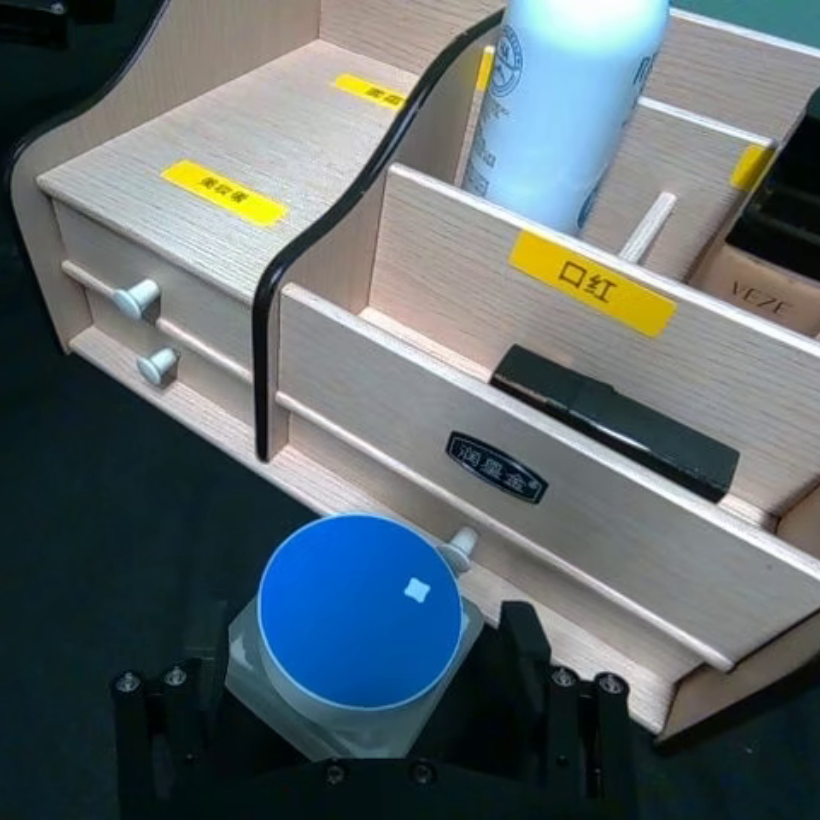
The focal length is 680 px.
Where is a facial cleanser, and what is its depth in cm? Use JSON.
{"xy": [559, 103], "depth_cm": 18.5}
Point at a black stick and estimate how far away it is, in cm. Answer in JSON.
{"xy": [617, 419], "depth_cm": 20.8}
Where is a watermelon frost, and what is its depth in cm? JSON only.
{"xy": [359, 615], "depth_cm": 17.2}
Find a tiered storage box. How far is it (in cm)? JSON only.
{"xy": [593, 515], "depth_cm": 17.8}
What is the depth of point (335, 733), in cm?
17.0
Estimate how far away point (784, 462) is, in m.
0.197
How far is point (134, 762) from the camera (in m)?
0.121
